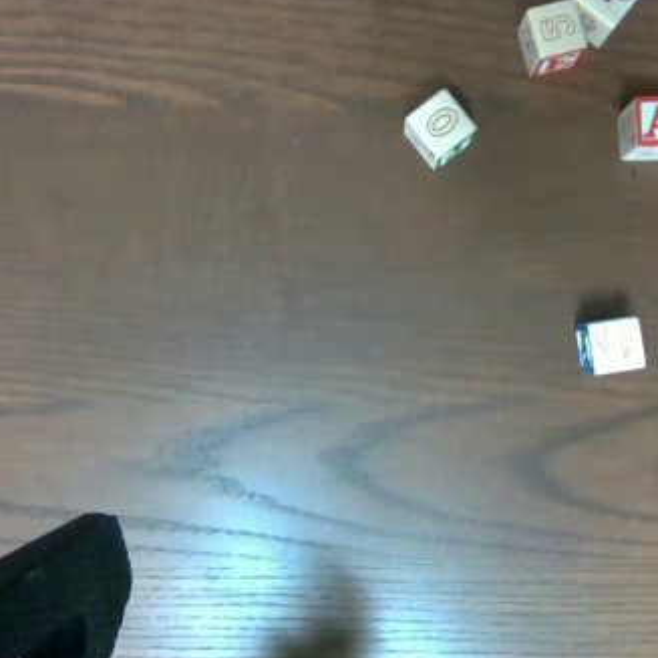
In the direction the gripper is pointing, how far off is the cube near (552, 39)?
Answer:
Approximately 13.4 inches.
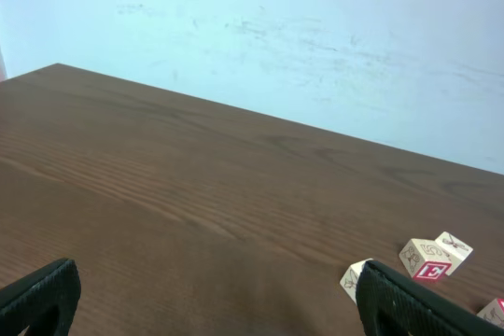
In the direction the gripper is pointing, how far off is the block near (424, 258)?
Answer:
Approximately 6.5 inches.
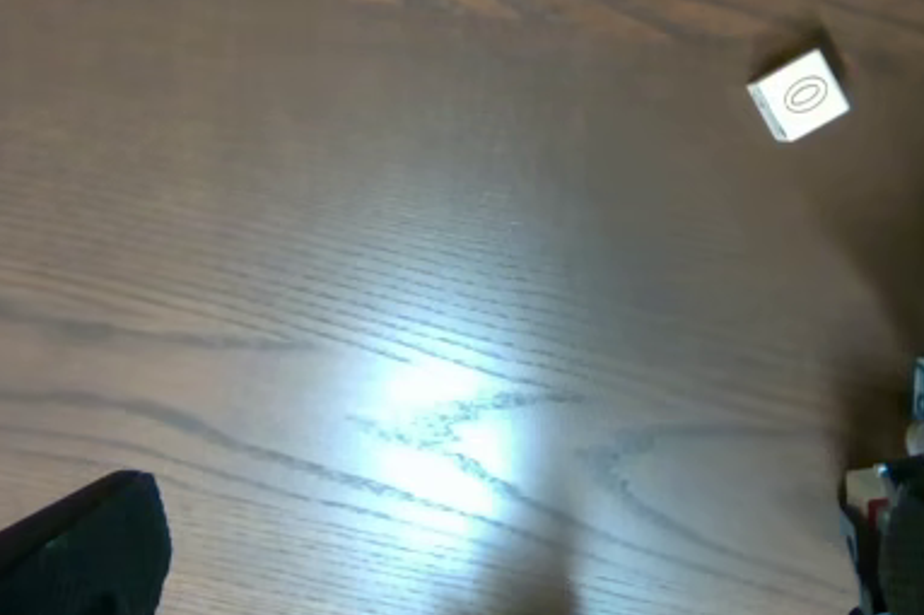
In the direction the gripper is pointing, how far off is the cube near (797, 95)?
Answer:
Approximately 10.4 inches.
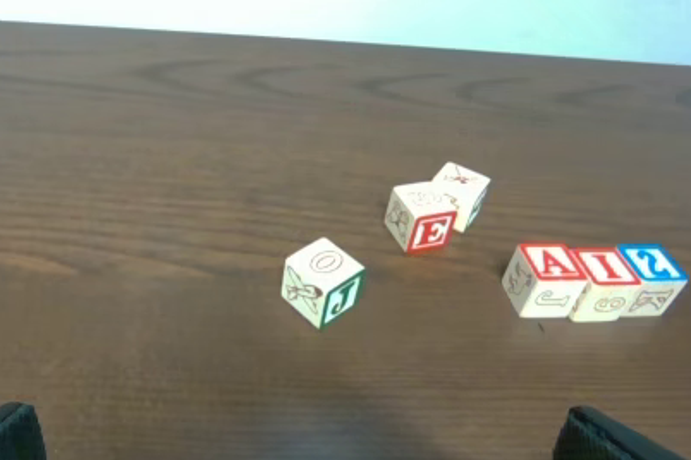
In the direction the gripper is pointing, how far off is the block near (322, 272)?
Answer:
Approximately 7.0 inches.
